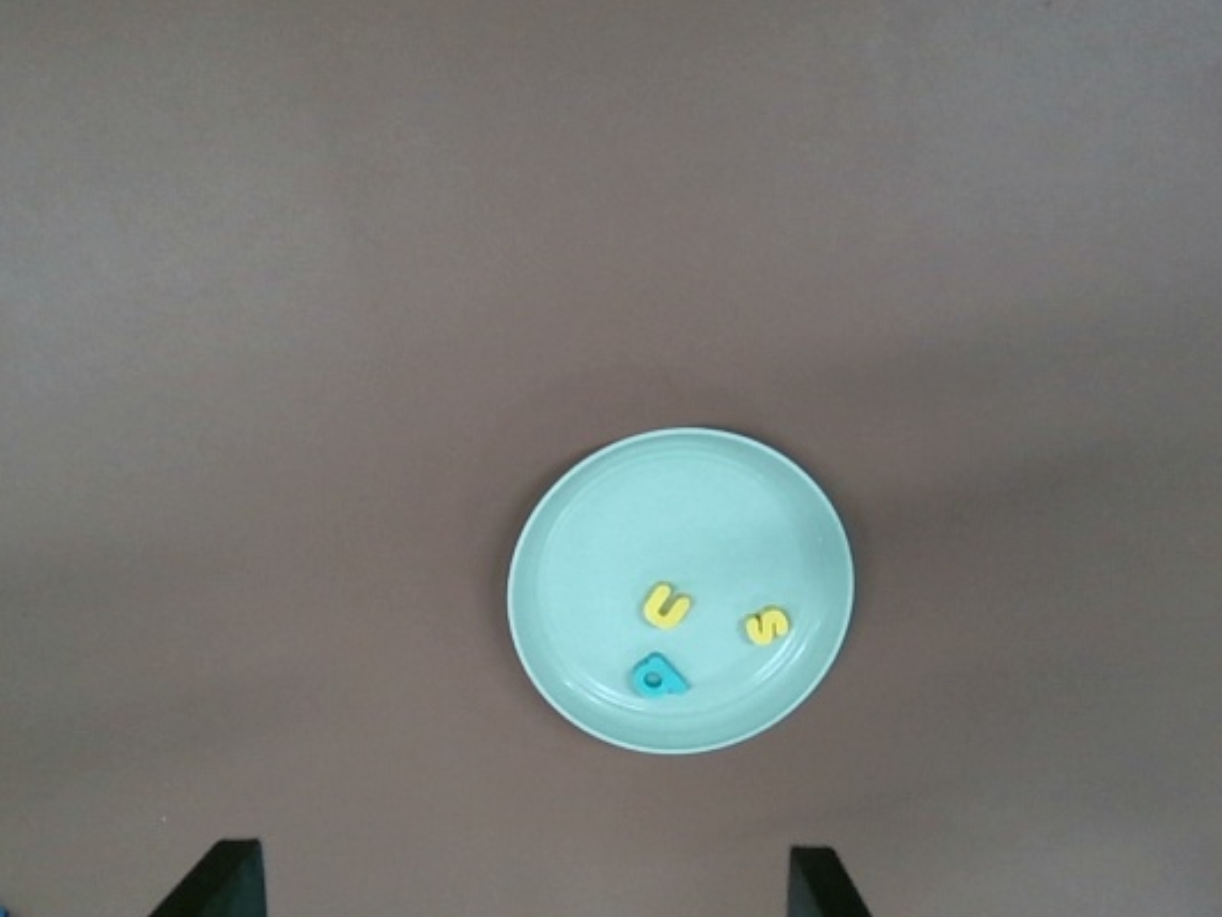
| the round mint-green plate at (x=704, y=513)_width | 19.7 centimetres |
| the round mint-green plate at (x=704, y=513) camera range | 51.4 centimetres |
